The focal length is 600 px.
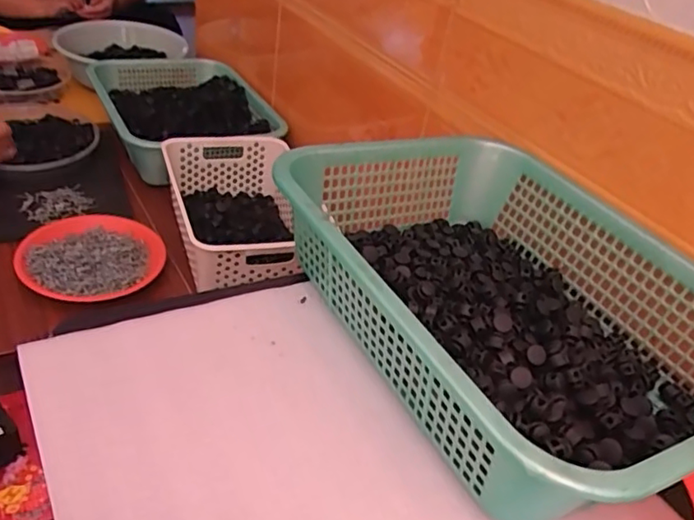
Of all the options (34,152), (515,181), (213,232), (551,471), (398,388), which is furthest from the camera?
(34,152)

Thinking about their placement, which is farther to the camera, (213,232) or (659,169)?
(213,232)

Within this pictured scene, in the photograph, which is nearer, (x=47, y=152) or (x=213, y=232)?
(x=213, y=232)

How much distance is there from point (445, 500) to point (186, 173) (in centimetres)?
78.8

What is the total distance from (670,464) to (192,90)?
1.179 metres

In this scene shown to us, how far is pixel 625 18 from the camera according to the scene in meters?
0.548

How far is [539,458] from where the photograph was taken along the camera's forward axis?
309mm

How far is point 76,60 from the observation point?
55.62 inches

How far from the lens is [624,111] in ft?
1.869

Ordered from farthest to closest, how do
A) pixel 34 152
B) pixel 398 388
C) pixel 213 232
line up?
pixel 34 152, pixel 213 232, pixel 398 388

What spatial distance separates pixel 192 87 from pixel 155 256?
55.6 centimetres

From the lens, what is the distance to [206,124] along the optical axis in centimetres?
121.5

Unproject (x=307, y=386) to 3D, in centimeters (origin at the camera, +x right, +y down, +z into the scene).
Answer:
(-3.1, 9.8, 45.9)

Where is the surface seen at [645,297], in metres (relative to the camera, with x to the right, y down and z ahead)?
(0.267, 0.034, 0.547)

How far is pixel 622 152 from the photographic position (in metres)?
0.584

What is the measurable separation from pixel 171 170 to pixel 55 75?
0.658 metres

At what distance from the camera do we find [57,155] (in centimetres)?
103.4

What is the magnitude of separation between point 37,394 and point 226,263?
1.262ft

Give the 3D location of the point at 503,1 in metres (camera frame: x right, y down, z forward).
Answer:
(0.167, -0.277, 0.656)

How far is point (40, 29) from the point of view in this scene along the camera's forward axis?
67.61 inches

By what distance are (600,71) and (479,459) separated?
0.398 meters

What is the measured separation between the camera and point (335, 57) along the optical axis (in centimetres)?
119.3

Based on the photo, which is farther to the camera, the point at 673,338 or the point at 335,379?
the point at 673,338
